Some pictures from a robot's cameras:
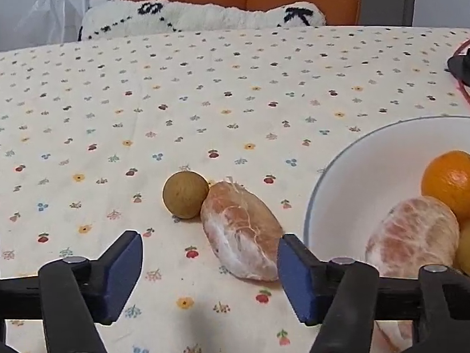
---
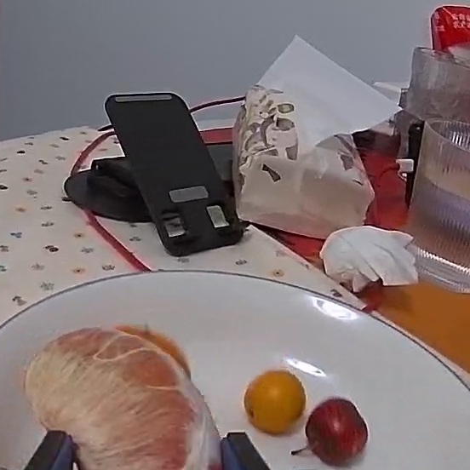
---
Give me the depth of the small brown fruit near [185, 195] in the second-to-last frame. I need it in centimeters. about 23.1 cm
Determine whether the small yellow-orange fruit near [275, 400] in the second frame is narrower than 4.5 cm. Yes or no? yes
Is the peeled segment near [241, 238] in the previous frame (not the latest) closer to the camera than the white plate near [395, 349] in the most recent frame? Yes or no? yes
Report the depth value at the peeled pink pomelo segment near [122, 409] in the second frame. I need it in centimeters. about 15.7 cm
